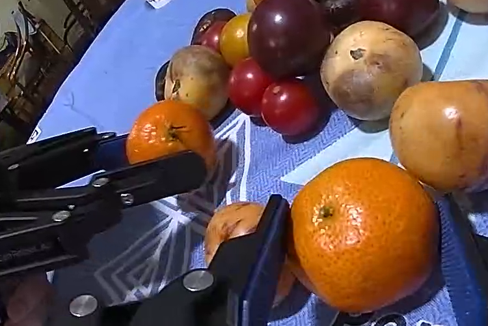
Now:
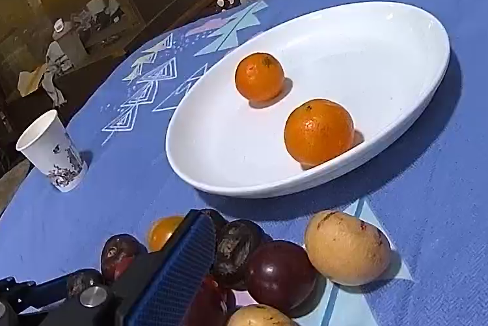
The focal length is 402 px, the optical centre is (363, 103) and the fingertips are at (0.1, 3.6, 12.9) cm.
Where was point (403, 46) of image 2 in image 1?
out of view
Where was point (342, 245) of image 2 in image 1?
out of view
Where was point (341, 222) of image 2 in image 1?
out of view
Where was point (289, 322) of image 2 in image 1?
[407, 36]
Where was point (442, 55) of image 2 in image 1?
out of view
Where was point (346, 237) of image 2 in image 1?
out of view
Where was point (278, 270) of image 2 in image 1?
out of view
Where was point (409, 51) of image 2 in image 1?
out of view
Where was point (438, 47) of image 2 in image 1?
out of view
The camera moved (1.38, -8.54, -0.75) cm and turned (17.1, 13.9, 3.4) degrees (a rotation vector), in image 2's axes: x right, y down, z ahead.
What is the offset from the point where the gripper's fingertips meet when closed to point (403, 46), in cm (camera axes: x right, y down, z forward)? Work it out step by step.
In image 1: out of view, so can't triangulate
Depth by eye ≈ 36.0 cm
Right of the camera = (x − centre x) × depth / focal length = (403 − 363) × 36.0 / 402 = 3.6 cm
Down from the camera = (y − centre y) × depth / focal length = (46 − 103) × 36.0 / 402 = -5.1 cm
From the fingertips = (right, down, depth) − fingertips = (3.6, -5.1, 36.0) − (0.1, 3.6, 12.9) = (3.5, -8.7, 23.1) cm
Between the fingers? no
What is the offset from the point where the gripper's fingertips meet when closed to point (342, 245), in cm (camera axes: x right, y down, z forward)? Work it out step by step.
In image 1: out of view, so can't triangulate
Depth by eye ≈ 18.5 cm
Right of the camera ≈ -1.0 cm
Down from the camera ≈ 6.8 cm
From the fingertips = (right, down, depth) − fingertips = (-1.0, 6.8, 18.5) − (0.1, 3.6, 12.9) = (-1.1, 3.2, 5.6) cm
Between the fingers? no
